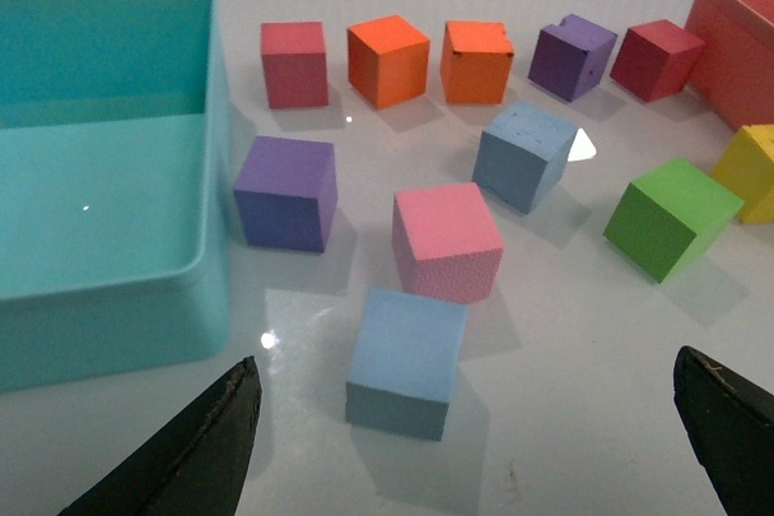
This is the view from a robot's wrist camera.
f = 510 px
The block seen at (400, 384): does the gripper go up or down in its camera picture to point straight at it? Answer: down
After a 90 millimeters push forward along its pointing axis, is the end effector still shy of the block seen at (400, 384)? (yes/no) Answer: yes
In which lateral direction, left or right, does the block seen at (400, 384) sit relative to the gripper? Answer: left
